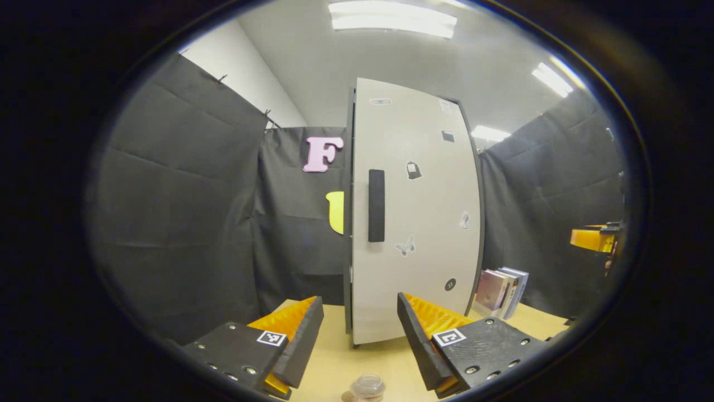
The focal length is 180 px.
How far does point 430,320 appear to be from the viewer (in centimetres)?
8.1

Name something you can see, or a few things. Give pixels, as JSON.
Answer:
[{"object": "wooden table", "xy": [334, 363]}, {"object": "bottle", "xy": [366, 388]}, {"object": "dark vertical handle", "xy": [376, 206]}, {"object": "cabinet door", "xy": [412, 213]}]

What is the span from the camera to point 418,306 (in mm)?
102
